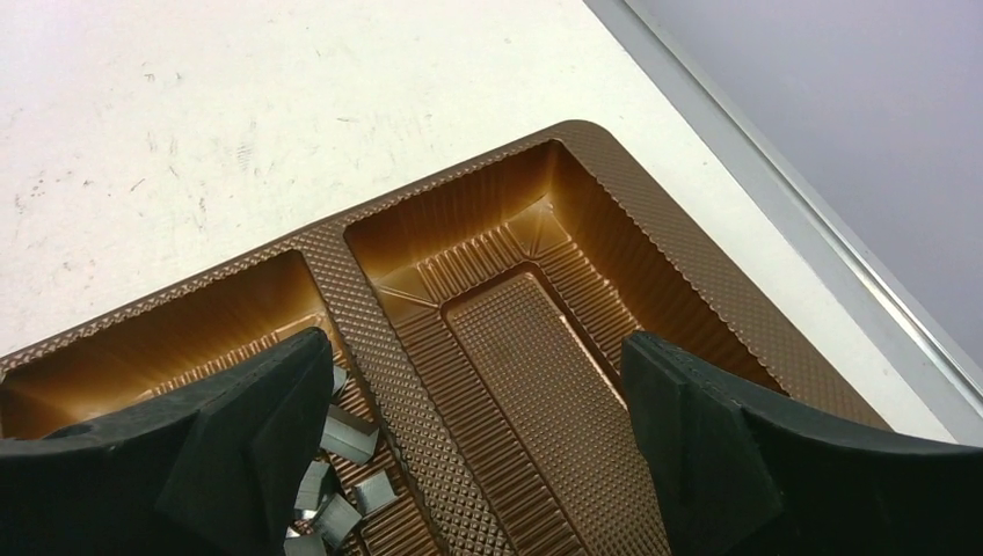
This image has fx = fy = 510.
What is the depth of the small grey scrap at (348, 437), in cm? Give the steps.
True span ~ 1.4 cm
Edge pixels: (341, 455), (357, 417)
Apparent span = sqrt((357 - 341)**2 + (455 - 417)**2) = 41 px
Depth = focal length * true span / apparent span = 510 * 1.4 / 41 = 17.4 cm
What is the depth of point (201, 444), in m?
0.080
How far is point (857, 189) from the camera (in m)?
0.278
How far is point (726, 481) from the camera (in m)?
0.088
